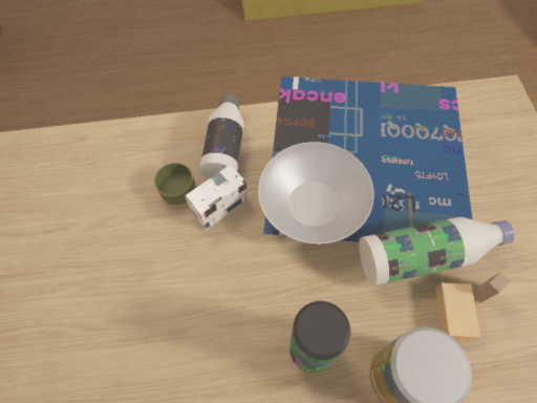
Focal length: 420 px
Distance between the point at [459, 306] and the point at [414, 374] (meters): 0.148
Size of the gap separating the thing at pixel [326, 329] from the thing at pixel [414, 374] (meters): 0.043
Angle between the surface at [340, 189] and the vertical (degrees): 53
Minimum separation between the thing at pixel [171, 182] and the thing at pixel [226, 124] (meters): 0.010
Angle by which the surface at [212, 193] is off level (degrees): 0
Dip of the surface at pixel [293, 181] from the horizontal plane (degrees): 37
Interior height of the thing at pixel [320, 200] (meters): 0.039
